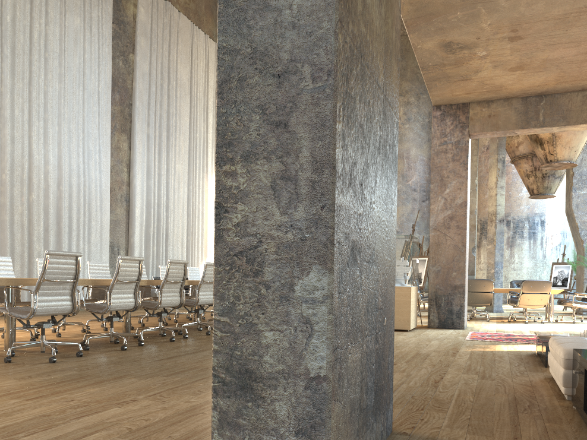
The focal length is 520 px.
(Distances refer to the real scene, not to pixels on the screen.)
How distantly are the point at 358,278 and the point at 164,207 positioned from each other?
45.1ft

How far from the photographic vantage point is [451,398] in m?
3.41

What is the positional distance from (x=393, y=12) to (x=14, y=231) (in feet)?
32.4

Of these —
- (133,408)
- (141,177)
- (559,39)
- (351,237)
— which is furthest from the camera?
(141,177)

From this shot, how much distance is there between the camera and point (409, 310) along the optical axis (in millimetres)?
8182

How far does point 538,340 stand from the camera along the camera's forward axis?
566 cm

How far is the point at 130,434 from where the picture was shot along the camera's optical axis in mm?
2498

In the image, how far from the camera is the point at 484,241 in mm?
21585

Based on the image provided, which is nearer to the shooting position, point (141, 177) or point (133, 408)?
point (133, 408)

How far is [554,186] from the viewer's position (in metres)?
16.9

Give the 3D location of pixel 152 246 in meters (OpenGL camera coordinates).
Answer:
(-3.89, -0.73, -14.52)

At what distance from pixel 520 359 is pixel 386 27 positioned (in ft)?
13.5

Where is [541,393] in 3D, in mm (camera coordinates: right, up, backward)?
(1792, -1245, -3628)

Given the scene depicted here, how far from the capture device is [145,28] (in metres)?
14.8

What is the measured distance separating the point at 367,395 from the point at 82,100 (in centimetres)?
1203

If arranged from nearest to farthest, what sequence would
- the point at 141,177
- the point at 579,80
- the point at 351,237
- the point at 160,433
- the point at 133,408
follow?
the point at 351,237 → the point at 160,433 → the point at 133,408 → the point at 579,80 → the point at 141,177

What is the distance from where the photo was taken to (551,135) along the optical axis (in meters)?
12.5

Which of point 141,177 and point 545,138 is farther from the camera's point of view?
point 141,177

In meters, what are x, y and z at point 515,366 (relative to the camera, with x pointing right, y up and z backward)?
(2.13, -1.40, -4.86)

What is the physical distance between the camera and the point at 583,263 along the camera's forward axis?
13.2 meters

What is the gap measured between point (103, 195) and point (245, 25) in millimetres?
11767

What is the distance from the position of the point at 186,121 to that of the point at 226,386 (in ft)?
50.5

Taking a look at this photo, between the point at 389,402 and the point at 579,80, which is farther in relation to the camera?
the point at 579,80
